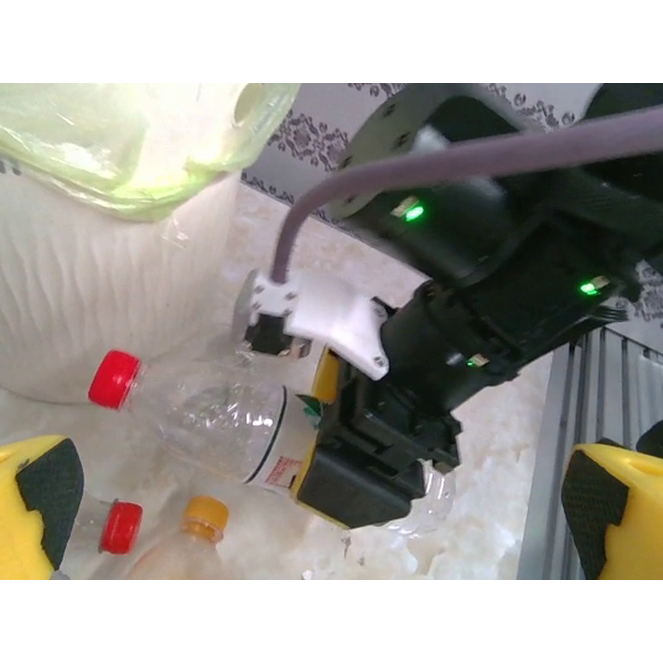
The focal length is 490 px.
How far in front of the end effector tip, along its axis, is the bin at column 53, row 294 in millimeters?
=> 210 mm
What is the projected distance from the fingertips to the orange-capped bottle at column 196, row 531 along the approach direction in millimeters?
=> 147 mm
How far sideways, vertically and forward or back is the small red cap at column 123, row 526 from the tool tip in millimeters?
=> left 125 mm; down 198 mm; forward 138 mm
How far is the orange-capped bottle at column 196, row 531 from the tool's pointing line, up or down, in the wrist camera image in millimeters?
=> down 213 mm
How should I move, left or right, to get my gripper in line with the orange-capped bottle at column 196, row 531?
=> left
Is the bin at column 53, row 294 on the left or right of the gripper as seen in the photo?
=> left
